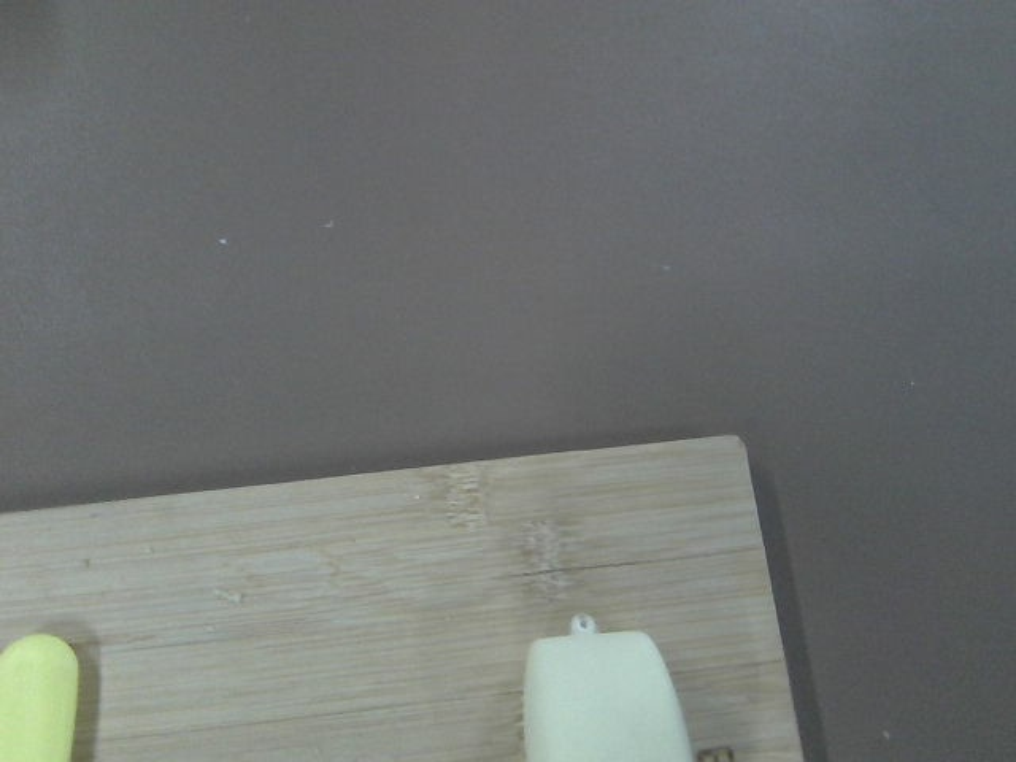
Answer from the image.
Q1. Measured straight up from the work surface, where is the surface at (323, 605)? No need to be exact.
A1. approx. 18mm

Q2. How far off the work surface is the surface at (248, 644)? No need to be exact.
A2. approx. 18mm

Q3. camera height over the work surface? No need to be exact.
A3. approx. 234mm

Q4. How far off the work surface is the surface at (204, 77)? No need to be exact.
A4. approx. 0mm

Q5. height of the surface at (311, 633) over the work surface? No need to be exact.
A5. approx. 18mm

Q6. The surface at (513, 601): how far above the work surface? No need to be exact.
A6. approx. 18mm

